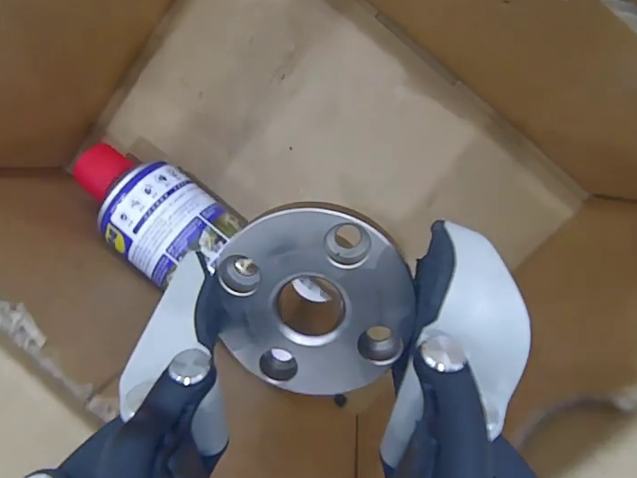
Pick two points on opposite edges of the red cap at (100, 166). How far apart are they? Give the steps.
Physical size ≈ 3.2 cm
Edges: (81, 188), (116, 150)
Apparent size = √((116 - 81)² + (188 - 150)²) = 52 px
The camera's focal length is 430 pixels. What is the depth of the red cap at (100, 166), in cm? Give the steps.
Distance from the camera = focal length × physical size / apparent size = 430 × 3.2 / 52 = 26.5 cm
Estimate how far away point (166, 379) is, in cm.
8.9
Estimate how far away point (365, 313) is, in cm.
11.4
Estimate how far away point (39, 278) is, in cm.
20.7
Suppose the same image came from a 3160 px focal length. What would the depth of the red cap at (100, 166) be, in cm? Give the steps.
Distance from the camera = focal length × physical size / apparent size = 3160 × 3.2 / 52 = 194.5 cm
